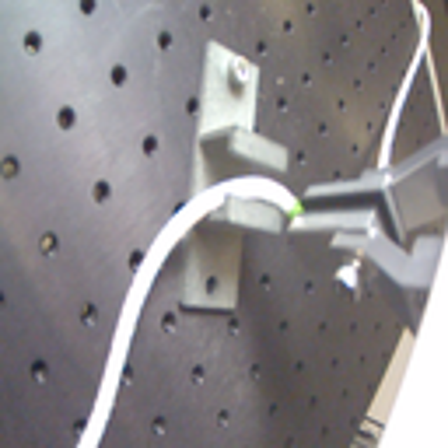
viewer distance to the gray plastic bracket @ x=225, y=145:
14 centimetres
